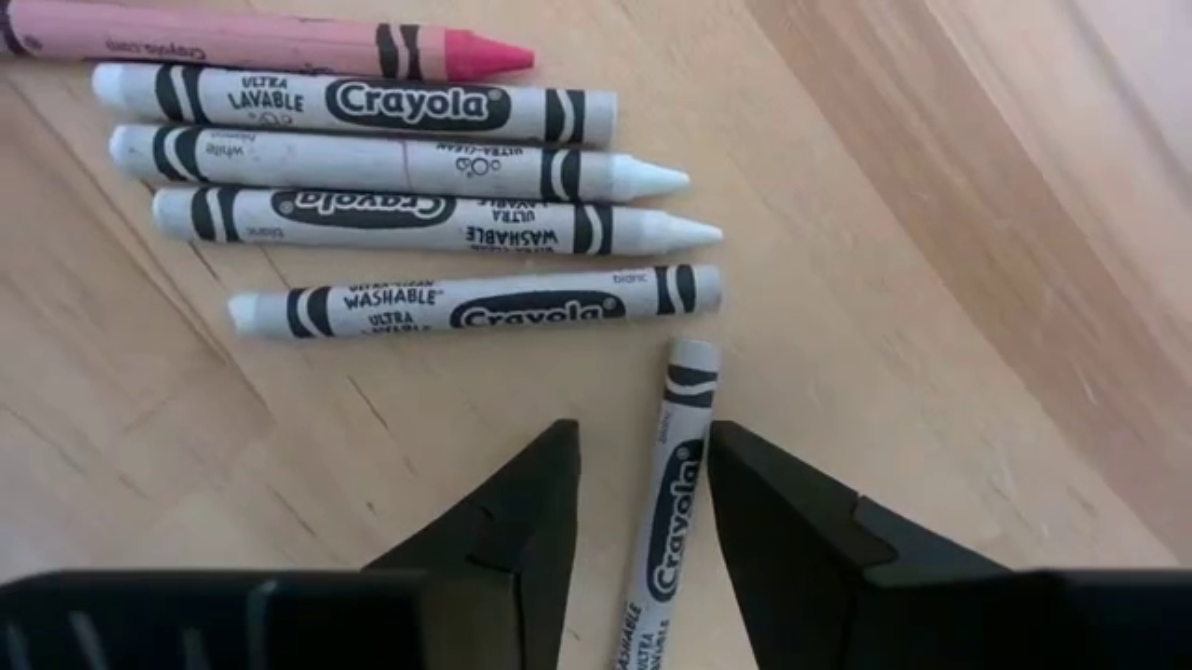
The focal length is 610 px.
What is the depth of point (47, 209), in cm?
9.8
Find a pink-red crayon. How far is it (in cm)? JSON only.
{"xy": [67, 30], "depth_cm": 9.1}
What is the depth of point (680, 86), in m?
0.106
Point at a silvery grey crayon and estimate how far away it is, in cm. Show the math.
Pixel: (183, 93)
Opposite edges: (94, 88), (615, 121)
Size in pixels = sqrt((615 - 94)**2 + (121 - 88)**2) = 522 px
Real size ~ 8.1 cm
Distance = focal length * real size / size in pixels = 610 * 8.1 / 522 = 9.5 cm
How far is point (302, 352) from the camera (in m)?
0.103
